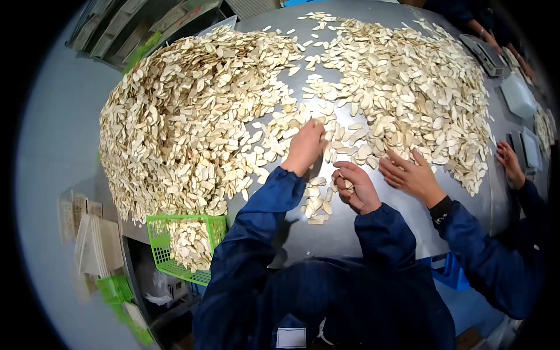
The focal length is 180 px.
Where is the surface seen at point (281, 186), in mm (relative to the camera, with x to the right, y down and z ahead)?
(-15, 1, 352)

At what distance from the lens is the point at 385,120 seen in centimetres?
38.7

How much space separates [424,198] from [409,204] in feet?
0.184

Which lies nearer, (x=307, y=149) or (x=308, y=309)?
(x=308, y=309)

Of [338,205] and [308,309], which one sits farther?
[338,205]

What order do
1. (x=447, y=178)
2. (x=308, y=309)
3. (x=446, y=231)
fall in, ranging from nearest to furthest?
(x=308, y=309), (x=446, y=231), (x=447, y=178)

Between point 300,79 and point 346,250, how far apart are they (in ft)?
1.684

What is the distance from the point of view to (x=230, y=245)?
1.084ft

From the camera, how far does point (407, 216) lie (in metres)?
0.382

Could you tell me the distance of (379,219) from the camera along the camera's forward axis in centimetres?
34.2

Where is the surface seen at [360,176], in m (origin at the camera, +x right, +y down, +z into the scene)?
(0.155, -0.020, 0.376)

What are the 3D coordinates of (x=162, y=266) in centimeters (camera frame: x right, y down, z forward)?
(-49.2, 31.2, 51.4)

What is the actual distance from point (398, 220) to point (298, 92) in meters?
0.438

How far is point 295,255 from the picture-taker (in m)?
0.457

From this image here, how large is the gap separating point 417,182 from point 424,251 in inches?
7.82

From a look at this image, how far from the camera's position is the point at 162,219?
56.2cm

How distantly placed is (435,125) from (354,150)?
24.7 cm

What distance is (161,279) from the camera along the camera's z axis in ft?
3.491

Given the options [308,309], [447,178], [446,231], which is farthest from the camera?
[447,178]

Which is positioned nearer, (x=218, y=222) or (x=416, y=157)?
(x=416, y=157)

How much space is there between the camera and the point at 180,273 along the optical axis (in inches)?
18.88

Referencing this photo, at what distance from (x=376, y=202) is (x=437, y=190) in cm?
16.4

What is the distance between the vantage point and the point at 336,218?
0.438 m
